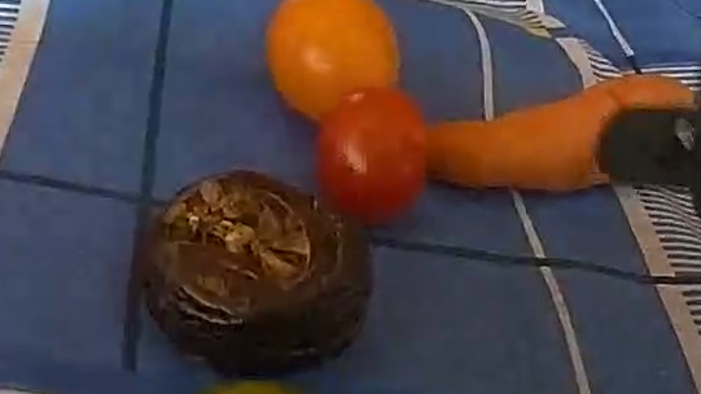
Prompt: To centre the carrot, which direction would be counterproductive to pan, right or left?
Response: Left

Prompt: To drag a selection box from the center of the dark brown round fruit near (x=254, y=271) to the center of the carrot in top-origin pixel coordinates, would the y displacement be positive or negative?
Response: Negative

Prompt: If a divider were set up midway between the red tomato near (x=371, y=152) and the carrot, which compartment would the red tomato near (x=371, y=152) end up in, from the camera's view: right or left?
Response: Left

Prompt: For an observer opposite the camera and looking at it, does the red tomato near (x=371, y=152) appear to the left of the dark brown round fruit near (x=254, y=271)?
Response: Yes

